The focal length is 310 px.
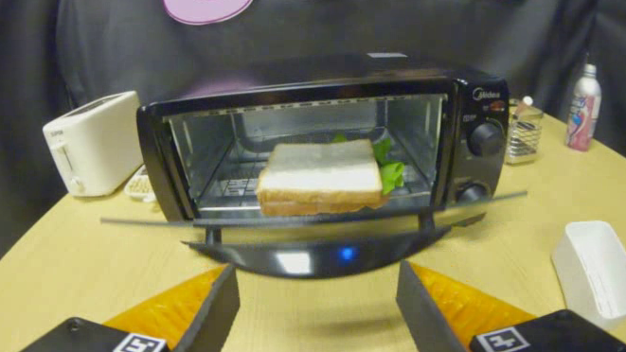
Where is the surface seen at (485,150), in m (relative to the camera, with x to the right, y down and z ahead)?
(0.164, -0.025, 0.263)

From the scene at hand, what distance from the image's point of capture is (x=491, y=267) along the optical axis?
0.939 ft

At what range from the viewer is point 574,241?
0.227 m

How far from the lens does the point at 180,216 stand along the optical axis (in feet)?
0.978

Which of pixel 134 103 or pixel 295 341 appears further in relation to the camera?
pixel 134 103

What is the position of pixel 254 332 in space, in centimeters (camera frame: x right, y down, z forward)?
(-5.5, 16.8, 25.1)

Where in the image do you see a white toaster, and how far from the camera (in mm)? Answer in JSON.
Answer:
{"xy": [92, 155], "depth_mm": 438}

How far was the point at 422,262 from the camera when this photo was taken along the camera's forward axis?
0.312 metres

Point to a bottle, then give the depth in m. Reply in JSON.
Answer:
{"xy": [583, 119], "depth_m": 0.431}

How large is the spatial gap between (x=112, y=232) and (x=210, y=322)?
39.2 centimetres

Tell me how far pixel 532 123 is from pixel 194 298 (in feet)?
1.806

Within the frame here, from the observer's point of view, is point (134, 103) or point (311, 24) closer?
point (134, 103)

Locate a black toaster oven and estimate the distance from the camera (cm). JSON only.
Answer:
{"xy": [477, 119], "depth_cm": 25.3}

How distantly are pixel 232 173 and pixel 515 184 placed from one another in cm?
42.7

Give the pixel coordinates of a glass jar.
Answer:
(523, 131)

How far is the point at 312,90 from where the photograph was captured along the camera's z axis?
241 mm

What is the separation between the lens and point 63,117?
428 mm

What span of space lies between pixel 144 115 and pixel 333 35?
22.20 inches

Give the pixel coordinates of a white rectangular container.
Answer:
(597, 271)

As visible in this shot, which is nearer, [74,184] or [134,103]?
[74,184]

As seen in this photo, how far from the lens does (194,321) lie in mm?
94

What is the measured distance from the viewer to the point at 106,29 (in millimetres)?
616
